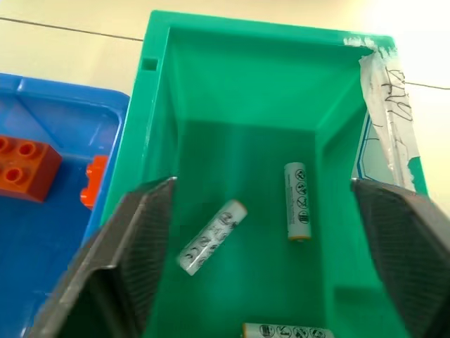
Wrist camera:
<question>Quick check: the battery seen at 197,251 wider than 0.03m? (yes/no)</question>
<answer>No</answer>
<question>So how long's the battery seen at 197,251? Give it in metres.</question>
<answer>Roughly 0.05m</answer>
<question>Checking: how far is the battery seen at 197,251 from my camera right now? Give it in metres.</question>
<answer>Roughly 0.17m</answer>
